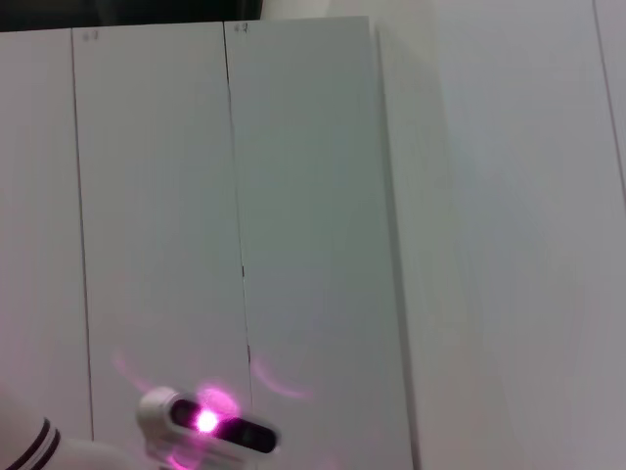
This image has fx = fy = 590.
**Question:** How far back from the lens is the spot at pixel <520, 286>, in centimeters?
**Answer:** Roughly 83.8 centimeters from the viewpoint.

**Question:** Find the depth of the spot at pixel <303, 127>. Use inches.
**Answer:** Estimated at 56.0 inches.

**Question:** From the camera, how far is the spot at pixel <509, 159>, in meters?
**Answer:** Around 0.851 meters.

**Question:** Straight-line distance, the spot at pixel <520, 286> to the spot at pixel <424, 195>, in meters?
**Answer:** roughly 0.385 meters

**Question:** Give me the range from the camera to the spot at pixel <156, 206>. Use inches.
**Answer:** That's 53.5 inches.

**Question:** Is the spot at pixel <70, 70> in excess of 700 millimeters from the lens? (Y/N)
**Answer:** Y

